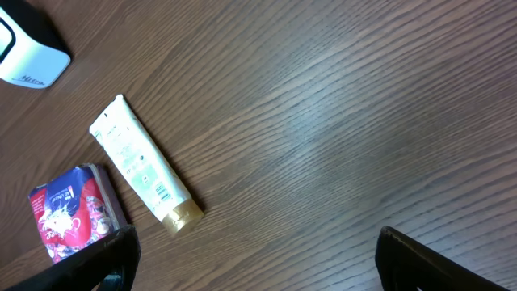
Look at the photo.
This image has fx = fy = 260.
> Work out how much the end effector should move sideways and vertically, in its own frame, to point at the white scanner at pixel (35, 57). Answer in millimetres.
318 mm left / 30 mm up.
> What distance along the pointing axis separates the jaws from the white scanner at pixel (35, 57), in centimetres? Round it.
31 cm.
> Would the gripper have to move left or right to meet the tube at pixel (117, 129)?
Left.
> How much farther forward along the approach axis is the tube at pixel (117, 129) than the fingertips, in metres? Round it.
0.27 m.
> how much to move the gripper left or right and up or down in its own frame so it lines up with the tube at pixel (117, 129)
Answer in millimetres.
196 mm left / 62 mm down.
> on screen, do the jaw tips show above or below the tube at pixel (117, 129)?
Below.
